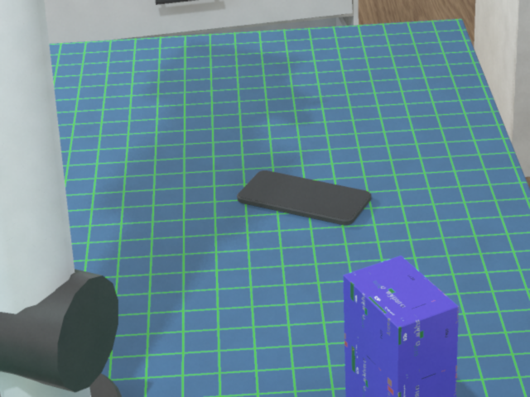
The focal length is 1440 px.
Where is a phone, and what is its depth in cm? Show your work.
Pixel: (305, 197)
Edge pixels: (245, 185), (363, 209)
Span in the image = sqrt((363 - 245)**2 + (209 - 185)**2) = 120 px
Real span ~ 15.1 cm
Distance from the camera = focal length * real span / span in the image = 1440 * 15.1 / 120 = 181.2 cm
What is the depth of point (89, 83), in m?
2.02
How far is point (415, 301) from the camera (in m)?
1.24
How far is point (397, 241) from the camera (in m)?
1.63
